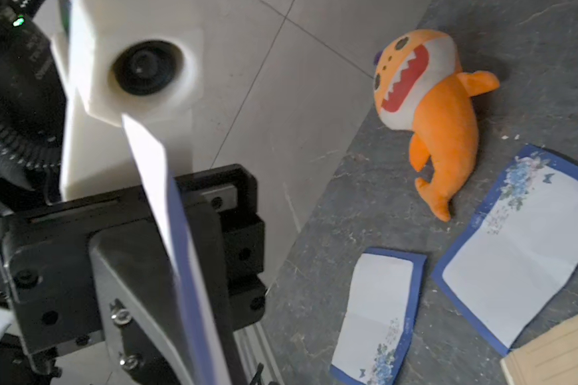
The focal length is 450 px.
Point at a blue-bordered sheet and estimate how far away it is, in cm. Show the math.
Pixel: (551, 208)
Edge pixels: (483, 201), (569, 277)
Apparent size = √((569 − 483)² + (277 − 201)²) = 115 px
Real size ≈ 11.3 cm
Distance from the camera = focal length × real size ÷ apparent size = 450 × 11.3 ÷ 115 = 44.2 cm
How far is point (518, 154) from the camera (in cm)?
47.0
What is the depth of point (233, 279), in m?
0.21
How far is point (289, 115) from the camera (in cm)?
76.3
